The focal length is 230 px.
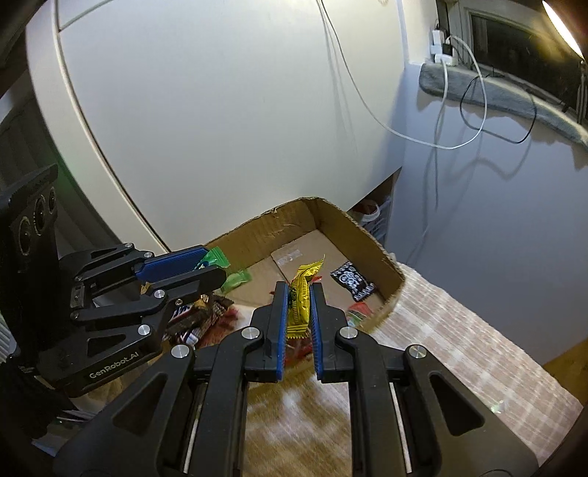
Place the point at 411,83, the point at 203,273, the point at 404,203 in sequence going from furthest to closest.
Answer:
the point at 404,203 → the point at 411,83 → the point at 203,273

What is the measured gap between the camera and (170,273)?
0.15m

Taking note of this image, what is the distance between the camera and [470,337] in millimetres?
173

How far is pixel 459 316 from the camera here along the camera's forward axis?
0.634ft

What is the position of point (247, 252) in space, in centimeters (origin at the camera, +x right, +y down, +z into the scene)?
(-6.3, 2.6, 28.7)

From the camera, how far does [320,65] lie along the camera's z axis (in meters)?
0.28

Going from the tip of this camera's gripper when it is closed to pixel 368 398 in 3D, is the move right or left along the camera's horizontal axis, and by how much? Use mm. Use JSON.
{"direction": "right", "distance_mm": 19}

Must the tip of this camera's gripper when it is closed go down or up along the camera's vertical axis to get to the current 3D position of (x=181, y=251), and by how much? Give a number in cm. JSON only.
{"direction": "up", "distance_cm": 2.2}

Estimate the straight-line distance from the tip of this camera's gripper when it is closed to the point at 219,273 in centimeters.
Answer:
5.5

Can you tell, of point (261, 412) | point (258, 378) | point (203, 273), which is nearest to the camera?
point (258, 378)

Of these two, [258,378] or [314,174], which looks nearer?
[258,378]

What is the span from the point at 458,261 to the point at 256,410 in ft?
2.40

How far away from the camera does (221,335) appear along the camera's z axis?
19.7 cm

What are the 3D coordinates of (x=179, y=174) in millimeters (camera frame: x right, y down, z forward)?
(-140, -69, 243)

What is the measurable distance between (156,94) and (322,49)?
251mm

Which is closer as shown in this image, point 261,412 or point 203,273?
point 203,273

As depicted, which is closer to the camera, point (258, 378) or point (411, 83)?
point (258, 378)

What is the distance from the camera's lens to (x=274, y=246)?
301mm

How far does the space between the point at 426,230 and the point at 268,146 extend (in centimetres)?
61.4

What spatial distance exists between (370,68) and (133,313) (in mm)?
503

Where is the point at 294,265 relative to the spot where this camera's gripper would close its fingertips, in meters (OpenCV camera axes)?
(-0.003, 0.006, 0.153)

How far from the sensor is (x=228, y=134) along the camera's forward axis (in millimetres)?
259

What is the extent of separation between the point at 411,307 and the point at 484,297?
639 mm

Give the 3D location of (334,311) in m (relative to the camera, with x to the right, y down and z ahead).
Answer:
(0.017, 0.035, 0.095)

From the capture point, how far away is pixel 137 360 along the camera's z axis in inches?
2.97

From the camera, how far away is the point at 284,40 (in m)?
0.22

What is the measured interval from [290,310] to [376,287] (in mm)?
152
